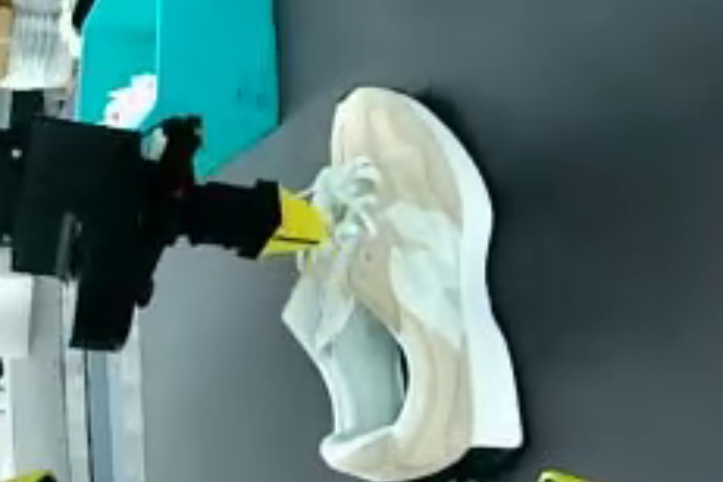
Estimate depth: the shoe seen at column 392, row 311. Answer in inches. No need to be exact. Answer in a sentence.
The shoe seen at column 392, row 311 sits 15 inches from the camera.
How wide is the shoe seen at column 392, row 311, so I know how far to open the claw (inches)? No need to be exact. Answer in a sentence.
Measured across, the shoe seen at column 392, row 311 comes to 5 inches.
